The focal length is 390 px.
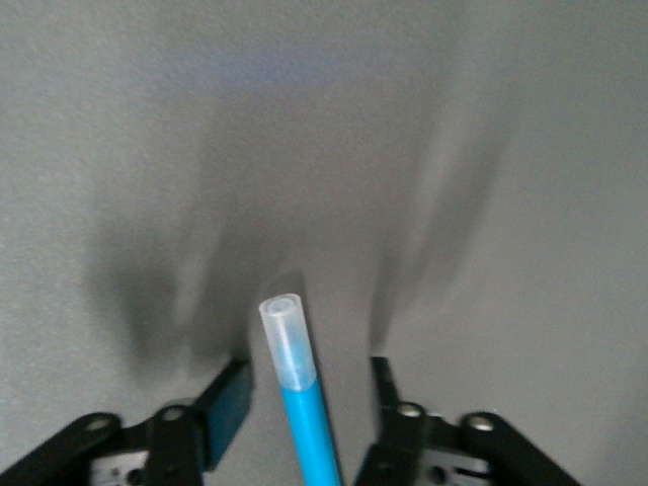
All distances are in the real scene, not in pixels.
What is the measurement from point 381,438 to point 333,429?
0.080m

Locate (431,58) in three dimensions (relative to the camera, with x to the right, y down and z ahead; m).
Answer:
(0.038, -0.067, 0.140)

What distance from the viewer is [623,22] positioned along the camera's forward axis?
6.51 inches

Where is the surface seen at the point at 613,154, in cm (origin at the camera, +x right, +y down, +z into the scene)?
(13.7, -4.3, 18.5)

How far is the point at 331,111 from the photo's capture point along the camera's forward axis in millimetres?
133

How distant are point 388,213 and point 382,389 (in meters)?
0.064

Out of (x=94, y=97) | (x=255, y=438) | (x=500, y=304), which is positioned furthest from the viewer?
(x=500, y=304)

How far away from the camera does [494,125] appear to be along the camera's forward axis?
0.157 meters

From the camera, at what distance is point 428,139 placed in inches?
5.83

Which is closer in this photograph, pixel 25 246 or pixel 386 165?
pixel 25 246

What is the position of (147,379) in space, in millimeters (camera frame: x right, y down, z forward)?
(-63, 47, 136)

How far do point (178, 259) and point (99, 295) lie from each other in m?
0.026

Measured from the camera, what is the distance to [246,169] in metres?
0.128

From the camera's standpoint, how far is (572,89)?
16.6cm

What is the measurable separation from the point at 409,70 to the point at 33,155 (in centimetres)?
12.0

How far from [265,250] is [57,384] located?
80mm

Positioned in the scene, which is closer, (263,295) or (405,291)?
(263,295)

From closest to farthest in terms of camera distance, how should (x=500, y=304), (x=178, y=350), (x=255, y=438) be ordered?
(x=178, y=350), (x=255, y=438), (x=500, y=304)

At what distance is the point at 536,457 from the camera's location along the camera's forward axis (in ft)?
0.306

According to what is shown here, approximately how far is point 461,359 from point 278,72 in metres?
0.150

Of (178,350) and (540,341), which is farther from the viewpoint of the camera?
(540,341)

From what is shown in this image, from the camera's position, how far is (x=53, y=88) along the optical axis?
0.343 ft

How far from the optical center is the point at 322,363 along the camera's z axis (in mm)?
159
